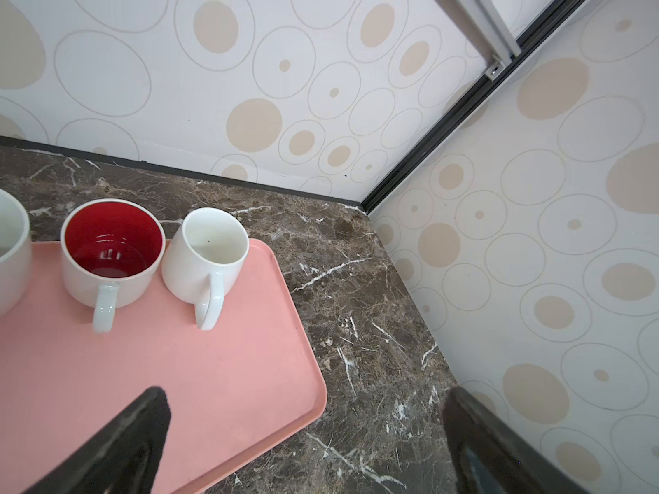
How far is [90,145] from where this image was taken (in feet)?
1.274

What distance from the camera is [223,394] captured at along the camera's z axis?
31.0cm

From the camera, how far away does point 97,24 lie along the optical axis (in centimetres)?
29.9

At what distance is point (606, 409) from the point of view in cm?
51.9

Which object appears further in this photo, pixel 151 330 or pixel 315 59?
pixel 315 59

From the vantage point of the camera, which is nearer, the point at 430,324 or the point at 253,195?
the point at 253,195

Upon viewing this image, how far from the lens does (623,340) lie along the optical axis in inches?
19.95

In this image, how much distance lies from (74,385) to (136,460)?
24.8cm

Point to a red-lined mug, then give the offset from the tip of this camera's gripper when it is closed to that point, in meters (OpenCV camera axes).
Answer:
(111, 252), offset (-0.237, -0.045, 0.198)

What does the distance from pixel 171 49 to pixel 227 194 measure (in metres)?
0.213

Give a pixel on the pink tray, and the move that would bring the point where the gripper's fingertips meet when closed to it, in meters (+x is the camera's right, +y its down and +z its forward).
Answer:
(85, 385), offset (-0.220, 0.071, 0.145)

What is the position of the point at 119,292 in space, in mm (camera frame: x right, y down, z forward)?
(-200, 40, 246)

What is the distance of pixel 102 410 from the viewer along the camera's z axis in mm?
238

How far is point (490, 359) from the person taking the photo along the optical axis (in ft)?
2.100

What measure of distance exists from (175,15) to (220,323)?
1.200 feet

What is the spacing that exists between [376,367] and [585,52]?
64.8 cm

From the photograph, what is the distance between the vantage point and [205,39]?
1.178 feet

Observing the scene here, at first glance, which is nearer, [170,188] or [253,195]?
[170,188]

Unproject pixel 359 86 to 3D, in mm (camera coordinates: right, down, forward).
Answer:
(55, -281, 526)
